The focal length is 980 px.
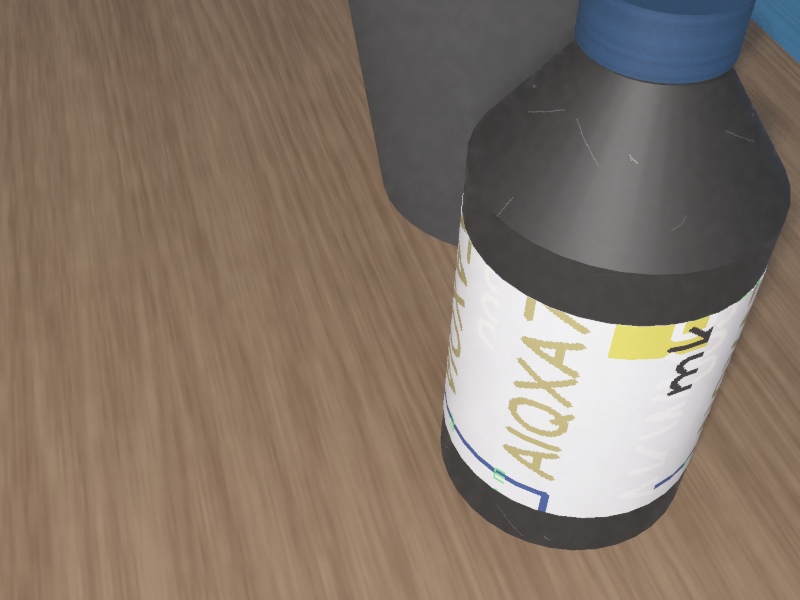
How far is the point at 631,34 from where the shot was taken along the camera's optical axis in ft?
0.543

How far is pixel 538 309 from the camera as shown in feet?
0.631

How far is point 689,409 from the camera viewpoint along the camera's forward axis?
0.214 m

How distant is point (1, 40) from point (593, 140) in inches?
12.40

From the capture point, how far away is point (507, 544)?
246 mm

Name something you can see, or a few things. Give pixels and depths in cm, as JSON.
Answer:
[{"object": "bottle", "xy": [606, 271], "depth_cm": 17.9}]

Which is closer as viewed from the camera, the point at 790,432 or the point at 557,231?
the point at 557,231

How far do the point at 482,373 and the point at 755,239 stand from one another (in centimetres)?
6.6

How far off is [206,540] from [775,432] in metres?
0.157

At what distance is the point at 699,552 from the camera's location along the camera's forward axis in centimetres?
24.5

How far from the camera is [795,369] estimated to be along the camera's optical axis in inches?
11.40

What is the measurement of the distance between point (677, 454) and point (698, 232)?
0.070 m

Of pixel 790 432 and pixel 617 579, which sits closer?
pixel 617 579

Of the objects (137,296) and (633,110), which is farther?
(137,296)

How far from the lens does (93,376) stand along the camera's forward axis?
28.0 cm

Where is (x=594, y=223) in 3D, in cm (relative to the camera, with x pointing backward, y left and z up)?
(-17.8, -3.5, 1.4)

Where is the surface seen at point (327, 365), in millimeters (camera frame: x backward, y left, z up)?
(-286, 21, -19)

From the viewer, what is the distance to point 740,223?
18.0cm
